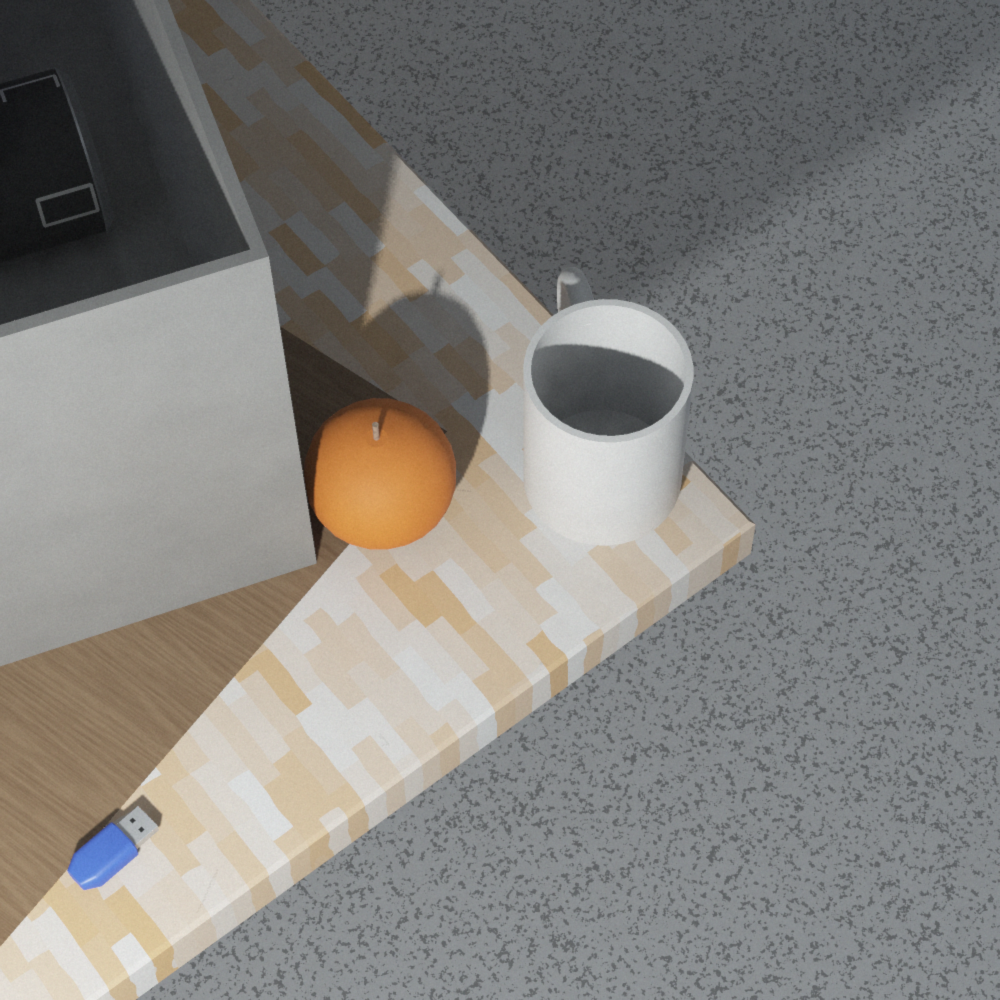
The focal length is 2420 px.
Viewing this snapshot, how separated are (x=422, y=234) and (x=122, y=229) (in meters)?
0.135

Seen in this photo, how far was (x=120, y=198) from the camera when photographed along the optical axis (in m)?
1.102

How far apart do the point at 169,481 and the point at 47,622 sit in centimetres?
9.7

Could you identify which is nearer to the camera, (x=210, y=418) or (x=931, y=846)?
(x=210, y=418)

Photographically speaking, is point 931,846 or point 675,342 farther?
point 931,846

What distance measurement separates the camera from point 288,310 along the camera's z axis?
1.074m

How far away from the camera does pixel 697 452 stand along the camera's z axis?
2.052 meters

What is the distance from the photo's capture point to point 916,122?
7.299 ft

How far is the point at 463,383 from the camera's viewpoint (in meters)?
1.055

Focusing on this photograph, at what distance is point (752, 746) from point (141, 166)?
95.2 centimetres

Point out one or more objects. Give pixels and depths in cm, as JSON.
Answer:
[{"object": "mug", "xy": [604, 394], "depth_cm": 103.2}]

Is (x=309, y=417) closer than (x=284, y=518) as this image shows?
No

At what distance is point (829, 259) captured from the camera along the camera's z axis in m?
2.150

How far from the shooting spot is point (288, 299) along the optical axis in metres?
1.077

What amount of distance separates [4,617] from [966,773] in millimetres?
1115

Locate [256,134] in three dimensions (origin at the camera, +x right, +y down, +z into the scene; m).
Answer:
(-0.113, -0.169, 1.123)

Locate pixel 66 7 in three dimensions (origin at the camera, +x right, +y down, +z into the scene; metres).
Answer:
(-0.207, -0.235, 1.158)

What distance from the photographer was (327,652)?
0.991 m
